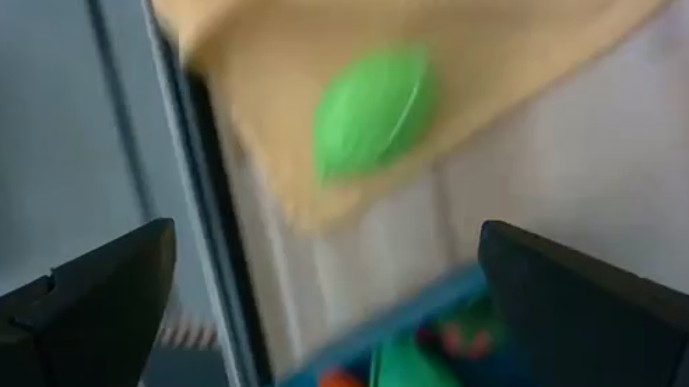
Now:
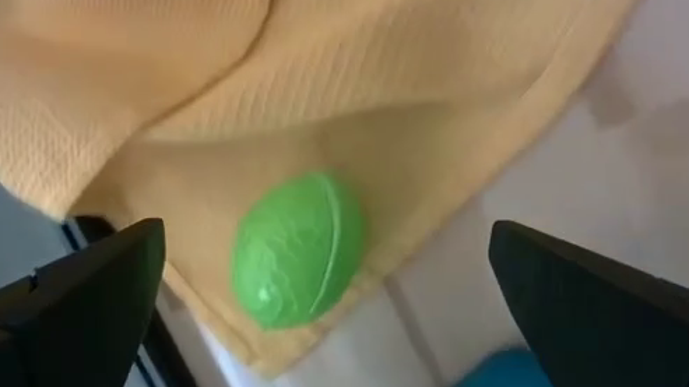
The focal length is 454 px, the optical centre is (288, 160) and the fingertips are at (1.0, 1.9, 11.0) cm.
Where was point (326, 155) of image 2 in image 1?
[415, 44]
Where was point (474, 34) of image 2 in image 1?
out of view
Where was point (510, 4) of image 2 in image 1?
out of view
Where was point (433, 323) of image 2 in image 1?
[463, 208]
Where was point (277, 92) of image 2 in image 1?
out of view
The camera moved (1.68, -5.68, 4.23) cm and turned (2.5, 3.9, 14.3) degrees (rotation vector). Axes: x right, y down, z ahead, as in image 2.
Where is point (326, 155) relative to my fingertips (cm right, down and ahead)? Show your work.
Same point in image 1: (415, 44)
Lens distortion: small
With the camera's turn undone = (415, 44) rotated by (-2.5, -3.9, -14.3) degrees = (352, 43)
Disparity in y = 43 - 155 = -112 px
Pixels from centre = 43 - 160 = -117 px
Depth = (focal length * move down - pixels from centre * move ahead) / disparity = (454 * (-5.68) - (-117) * 4.23) / (-112) = (-2578.72 - (-494.91)) / (-112) = -2083.81 / (-112) = 18.6 cm
Right of the camera = (x - centre x) * depth / focal length = (326 - 288) * 18.6 / 454 = 1.6 cm
Down from the camera = (y - centre y) * depth / focal length = (155 - 160) * 18.6 / 454 = -0.2 cm
From the fingertips = (right, down, depth) - fingertips = (1.6, -0.2, 18.6) - (1.0, 1.9, 11.0) = (0.6, -2.1, 7.6) cm
Between the fingers? no
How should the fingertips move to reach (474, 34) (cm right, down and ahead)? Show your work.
Same point in image 1: out of view, so can't triangulate
Depth ~ 15.0 cm
Right of the camera = (x - centre x) * depth / focal length = (474 - 288) * 15.0 / 454 = 6.1 cm
Down from the camera = (y - centre y) * depth / focal length = (34 - 160) * 15.0 / 454 = -4.2 cm
From the fingertips = (right, down, depth) - fingertips = (6.1, -4.2, 15.0) - (1.0, 1.9, 11.0) = (5.1, -6.1, 4.0) cm
Between the fingers? no
